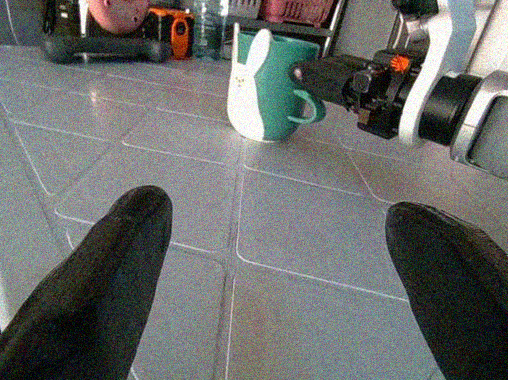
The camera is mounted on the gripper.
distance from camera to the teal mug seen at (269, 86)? That's 300 mm.
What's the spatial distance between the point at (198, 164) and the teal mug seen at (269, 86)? Best guess: 98 mm.
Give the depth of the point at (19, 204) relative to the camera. Approximately 192 mm.
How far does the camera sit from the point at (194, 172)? Depth: 258 mm.
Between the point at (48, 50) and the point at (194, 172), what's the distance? Roughly 368 mm in a straight line.
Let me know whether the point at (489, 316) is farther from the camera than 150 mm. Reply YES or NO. NO
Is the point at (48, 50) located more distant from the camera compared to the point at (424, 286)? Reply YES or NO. YES
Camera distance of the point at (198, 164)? Approximately 269 mm.
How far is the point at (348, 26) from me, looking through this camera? Roughly 987 mm from the viewpoint.
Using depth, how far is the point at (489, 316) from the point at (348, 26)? Approximately 1083 mm.
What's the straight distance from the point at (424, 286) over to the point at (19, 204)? The distance is about 209 mm.
